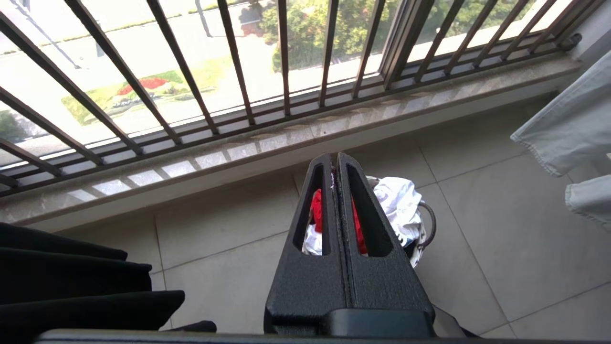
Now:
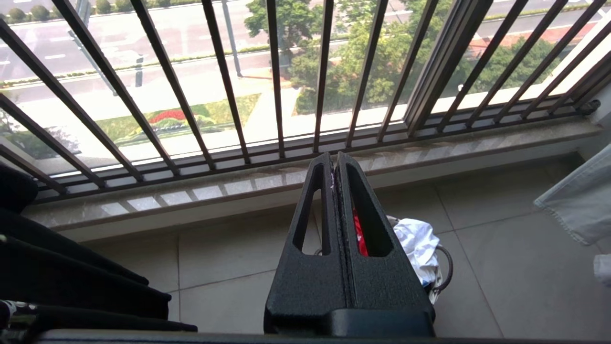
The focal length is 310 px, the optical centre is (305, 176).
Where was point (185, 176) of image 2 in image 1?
[150, 154]
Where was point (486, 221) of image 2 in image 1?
[468, 170]
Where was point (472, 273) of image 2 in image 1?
[455, 222]
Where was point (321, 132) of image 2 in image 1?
[291, 93]
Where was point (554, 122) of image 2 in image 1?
[535, 61]
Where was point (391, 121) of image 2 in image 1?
[365, 74]
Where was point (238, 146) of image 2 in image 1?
[202, 117]
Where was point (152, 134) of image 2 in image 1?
[102, 115]
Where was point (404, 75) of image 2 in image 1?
[374, 22]
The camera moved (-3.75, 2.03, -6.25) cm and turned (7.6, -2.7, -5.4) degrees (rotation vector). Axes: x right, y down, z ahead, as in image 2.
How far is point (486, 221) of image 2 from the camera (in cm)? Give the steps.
Match in image 1: (468, 170)
Lens distortion: small
With the camera's turn undone = (468, 170) rotated by (-7.6, 2.7, 5.4) degrees = (487, 228)
Shift in y = 228 - 221 = 7 px, too small to triangulate
Depth ≈ 146.5 cm
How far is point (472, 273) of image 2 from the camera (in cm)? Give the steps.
Match in image 1: (455, 222)
Lens distortion: small
With the camera's turn undone = (455, 222) rotated by (-7.6, 2.7, 5.4) degrees = (471, 282)
Shift in y = 282 - 273 = 9 px, too small to triangulate
Depth ≈ 134.7 cm
